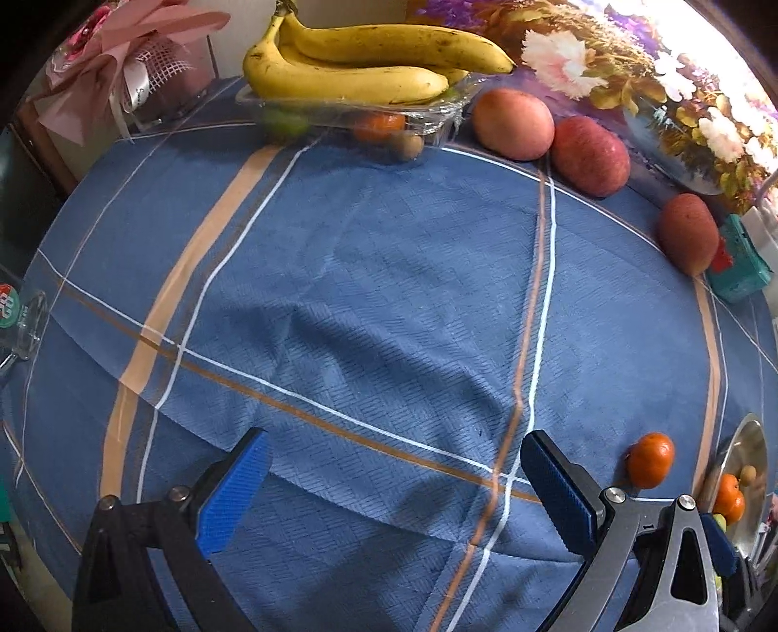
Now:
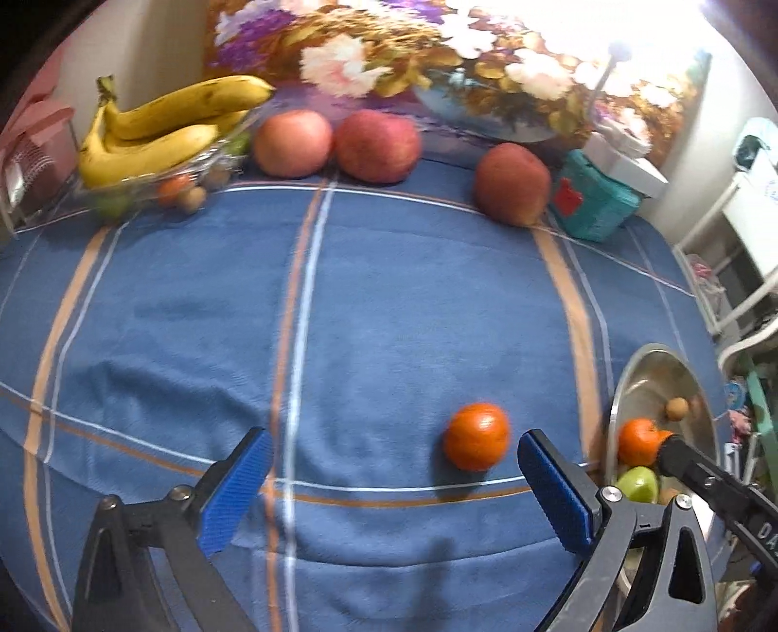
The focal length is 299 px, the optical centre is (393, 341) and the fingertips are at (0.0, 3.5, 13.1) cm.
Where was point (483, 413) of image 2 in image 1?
[663, 443]
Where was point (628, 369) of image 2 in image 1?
[737, 431]
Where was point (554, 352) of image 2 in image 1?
[696, 400]
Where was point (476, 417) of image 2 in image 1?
[659, 445]
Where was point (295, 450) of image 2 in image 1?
[525, 449]
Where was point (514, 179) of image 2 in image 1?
[699, 234]
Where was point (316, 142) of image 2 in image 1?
[545, 133]
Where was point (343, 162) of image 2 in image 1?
[560, 160]
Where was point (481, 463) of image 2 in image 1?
[653, 483]
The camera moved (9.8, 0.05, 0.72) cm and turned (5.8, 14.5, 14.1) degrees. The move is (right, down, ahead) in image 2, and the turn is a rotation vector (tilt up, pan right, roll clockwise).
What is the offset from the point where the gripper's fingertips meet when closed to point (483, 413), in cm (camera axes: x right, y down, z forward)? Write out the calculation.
In image 1: (663, 443)
Lens distortion: too large to triangulate
Estimated depth: about 14.4 cm
Right of the camera: about 4.6 cm
Down from the camera: about 3.7 cm
Offset = (right, down, depth) - fingertips = (4.6, 3.7, 14.4) - (0.0, 3.5, 13.1) = (4.6, 0.2, 1.3) cm
Between the fingers? maybe
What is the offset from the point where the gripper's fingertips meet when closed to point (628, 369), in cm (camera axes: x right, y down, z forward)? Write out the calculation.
In image 1: (737, 431)
Lens distortion: too large to triangulate
Estimated depth: about 17.1 cm
Right of the camera: about 17.5 cm
Down from the camera: about 2.1 cm
Offset = (right, down, depth) - fingertips = (17.5, 2.1, 17.1) - (0.0, 3.5, 13.1) = (17.5, -1.4, 4.0) cm
Between the fingers? no
